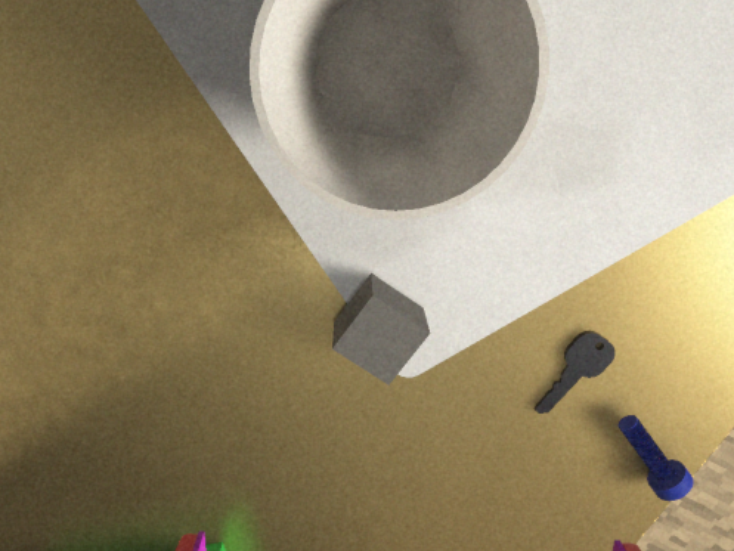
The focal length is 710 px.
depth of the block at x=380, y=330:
30 centimeters
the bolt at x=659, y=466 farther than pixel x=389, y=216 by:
11 centimeters
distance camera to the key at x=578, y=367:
33 centimeters
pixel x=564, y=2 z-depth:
29 centimeters
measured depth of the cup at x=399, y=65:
29 centimeters
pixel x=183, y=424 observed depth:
34 centimeters
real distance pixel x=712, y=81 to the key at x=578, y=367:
14 centimeters
